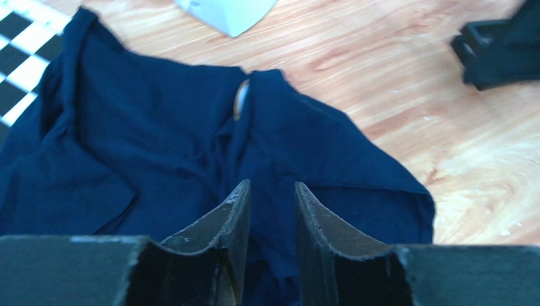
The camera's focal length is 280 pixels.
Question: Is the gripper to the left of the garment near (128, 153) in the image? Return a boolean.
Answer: False

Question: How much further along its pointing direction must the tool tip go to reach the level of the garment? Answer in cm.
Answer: 7.3 cm.

